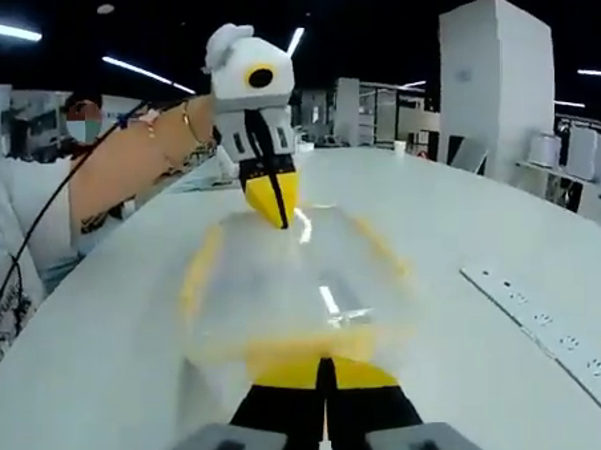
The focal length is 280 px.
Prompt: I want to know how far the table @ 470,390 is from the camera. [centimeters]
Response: 14.8 cm

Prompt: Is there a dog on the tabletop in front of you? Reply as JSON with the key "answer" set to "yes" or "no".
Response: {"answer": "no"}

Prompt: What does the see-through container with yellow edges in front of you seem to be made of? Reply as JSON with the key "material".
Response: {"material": "plastic"}

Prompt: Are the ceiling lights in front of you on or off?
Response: Switched on

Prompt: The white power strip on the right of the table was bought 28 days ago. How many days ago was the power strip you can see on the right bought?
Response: The power strip was bought 28 days ago.

